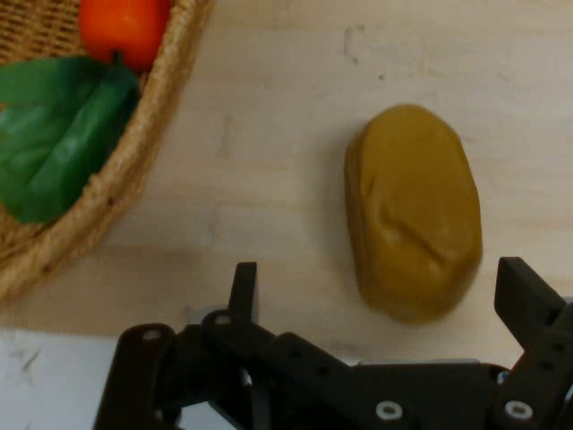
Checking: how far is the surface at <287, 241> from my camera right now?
26.2 cm.
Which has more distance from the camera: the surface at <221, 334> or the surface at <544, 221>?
The surface at <544, 221>.
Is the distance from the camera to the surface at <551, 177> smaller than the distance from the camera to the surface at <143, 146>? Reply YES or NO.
NO.
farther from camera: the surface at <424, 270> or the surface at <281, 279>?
The surface at <281, 279>.
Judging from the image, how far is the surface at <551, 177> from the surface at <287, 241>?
12.9 cm.
